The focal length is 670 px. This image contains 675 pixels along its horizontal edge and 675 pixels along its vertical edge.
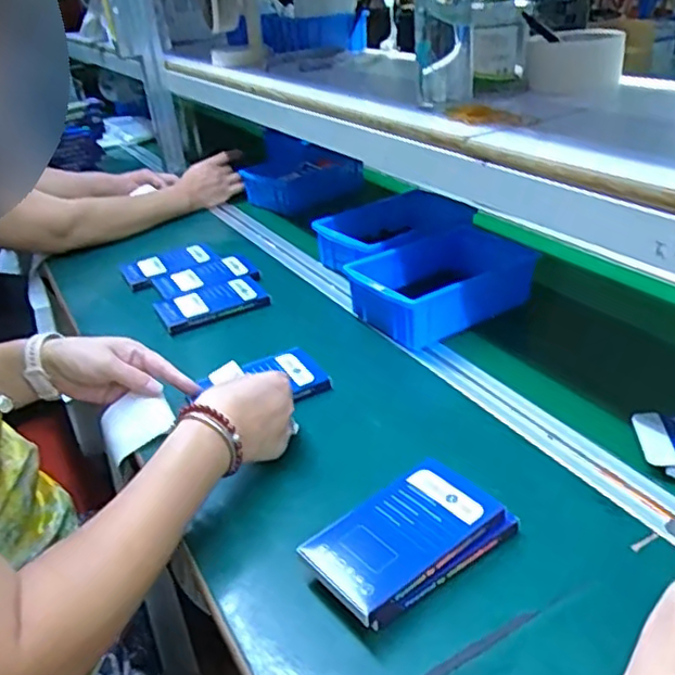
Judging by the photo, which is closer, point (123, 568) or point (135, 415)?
point (123, 568)

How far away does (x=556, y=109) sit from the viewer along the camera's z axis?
756 mm

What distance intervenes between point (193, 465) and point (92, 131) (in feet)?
3.85

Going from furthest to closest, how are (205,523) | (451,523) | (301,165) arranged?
(301,165) > (205,523) > (451,523)

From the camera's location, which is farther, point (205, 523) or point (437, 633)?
point (205, 523)

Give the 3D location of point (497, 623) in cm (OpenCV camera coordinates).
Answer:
(10.5, 18.7, 43.9)

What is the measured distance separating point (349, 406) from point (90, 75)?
1.88 m

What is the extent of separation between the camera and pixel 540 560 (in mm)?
476

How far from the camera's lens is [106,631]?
0.42m

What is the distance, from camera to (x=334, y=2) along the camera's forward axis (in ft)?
3.84

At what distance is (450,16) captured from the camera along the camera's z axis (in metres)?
0.68

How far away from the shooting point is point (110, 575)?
1.396ft

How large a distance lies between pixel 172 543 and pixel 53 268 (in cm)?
72.6

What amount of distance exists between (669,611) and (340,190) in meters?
0.86

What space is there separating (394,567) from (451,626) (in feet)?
0.17

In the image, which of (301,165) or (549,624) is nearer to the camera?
(549,624)

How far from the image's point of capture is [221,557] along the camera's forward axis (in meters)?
0.52

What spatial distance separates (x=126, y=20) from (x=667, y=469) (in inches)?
45.40

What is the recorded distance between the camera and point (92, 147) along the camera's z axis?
1498mm

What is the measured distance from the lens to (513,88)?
29.57 inches

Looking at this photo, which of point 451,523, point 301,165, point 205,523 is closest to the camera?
point 451,523

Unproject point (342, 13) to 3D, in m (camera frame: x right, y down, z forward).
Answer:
(0.009, -0.569, 1.178)

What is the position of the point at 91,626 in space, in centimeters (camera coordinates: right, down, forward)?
(-15.1, 17.8, 41.3)
